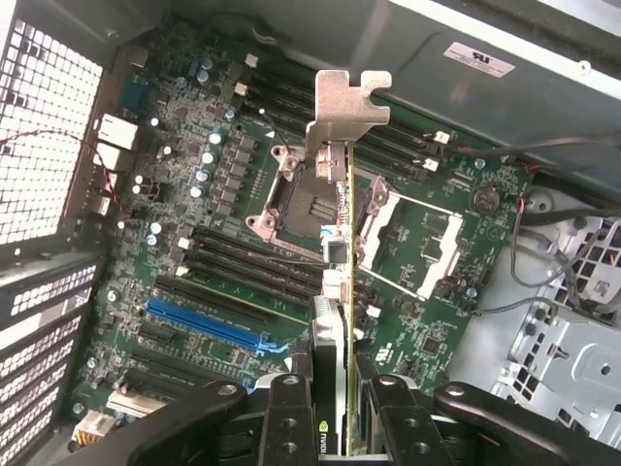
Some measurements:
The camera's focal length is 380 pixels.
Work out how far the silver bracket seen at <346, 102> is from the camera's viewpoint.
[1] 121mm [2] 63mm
1
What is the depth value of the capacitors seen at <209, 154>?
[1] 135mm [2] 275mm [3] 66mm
2
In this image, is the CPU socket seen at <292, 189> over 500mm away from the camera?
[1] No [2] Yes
1
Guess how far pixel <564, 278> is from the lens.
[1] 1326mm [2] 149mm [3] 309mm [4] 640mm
3
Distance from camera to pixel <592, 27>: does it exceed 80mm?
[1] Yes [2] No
1
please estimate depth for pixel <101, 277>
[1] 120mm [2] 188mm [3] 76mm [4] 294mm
4
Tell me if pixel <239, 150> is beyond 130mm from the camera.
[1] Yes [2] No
1
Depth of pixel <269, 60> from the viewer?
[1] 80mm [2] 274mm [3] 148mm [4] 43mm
2
